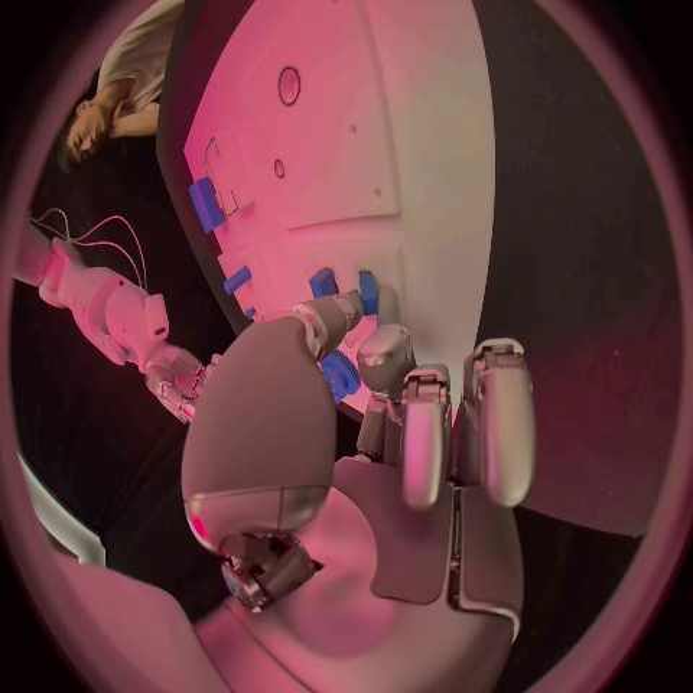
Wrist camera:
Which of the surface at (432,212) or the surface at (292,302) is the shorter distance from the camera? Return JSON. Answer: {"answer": "surface at (432,212)"}
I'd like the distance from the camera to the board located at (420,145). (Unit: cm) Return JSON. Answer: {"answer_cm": 7.3}
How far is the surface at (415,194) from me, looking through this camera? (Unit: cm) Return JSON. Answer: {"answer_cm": 9.0}
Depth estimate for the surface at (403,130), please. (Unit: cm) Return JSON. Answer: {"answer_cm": 7.3}
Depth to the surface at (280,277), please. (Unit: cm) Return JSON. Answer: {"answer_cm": 21.9}
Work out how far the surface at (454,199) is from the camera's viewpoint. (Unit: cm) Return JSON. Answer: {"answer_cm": 8.0}
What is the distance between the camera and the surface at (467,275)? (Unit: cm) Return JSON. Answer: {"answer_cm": 9.8}
